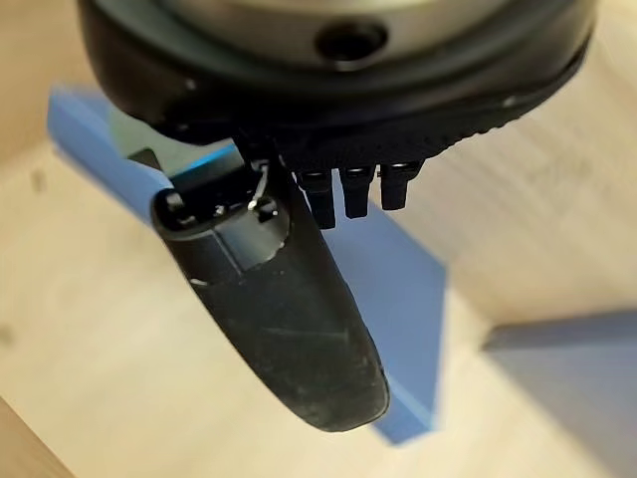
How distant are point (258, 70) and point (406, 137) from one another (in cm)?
3.3

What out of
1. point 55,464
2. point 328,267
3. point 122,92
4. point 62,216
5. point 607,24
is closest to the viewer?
point 122,92

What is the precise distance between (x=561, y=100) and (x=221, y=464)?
0.339 m

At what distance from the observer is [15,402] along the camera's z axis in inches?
9.15

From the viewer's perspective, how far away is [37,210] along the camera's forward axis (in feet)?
0.886

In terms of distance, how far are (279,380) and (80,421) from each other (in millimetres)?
259

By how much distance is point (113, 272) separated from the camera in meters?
0.267

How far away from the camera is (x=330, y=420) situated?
88 millimetres

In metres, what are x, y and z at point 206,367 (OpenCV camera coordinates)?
(-0.096, 0.101, 0.259)

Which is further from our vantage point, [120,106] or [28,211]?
[28,211]

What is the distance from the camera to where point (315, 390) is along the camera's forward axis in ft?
0.261

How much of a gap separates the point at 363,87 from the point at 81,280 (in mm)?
305

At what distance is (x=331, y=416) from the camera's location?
87 mm

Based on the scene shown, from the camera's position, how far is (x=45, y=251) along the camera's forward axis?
263 millimetres

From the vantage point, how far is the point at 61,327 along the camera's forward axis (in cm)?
25.0

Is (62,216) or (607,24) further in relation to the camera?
(62,216)

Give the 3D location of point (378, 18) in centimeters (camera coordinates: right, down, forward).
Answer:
(0.9, -3.3, 4.2)

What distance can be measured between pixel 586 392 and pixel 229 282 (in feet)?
1.160

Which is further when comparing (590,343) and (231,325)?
(590,343)

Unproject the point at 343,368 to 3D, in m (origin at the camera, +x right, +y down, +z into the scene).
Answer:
(0.007, 0.031, 0.078)

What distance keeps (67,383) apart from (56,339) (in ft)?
0.123

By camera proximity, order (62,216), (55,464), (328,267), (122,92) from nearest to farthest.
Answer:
(122,92), (328,267), (55,464), (62,216)

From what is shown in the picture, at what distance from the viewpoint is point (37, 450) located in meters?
0.221
